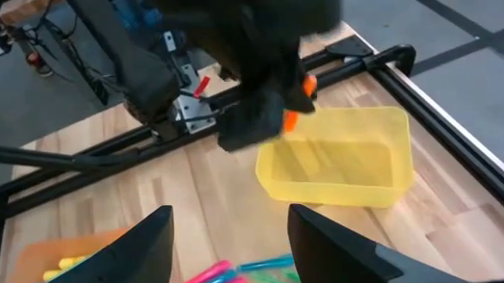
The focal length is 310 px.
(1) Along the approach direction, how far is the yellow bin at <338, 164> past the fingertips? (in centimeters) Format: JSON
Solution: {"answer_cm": 34}
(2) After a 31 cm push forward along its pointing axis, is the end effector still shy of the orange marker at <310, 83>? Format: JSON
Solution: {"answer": false}
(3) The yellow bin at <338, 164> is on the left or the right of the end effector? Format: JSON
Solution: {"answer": "right"}
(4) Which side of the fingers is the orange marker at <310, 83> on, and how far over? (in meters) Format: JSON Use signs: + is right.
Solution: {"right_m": 0.09}
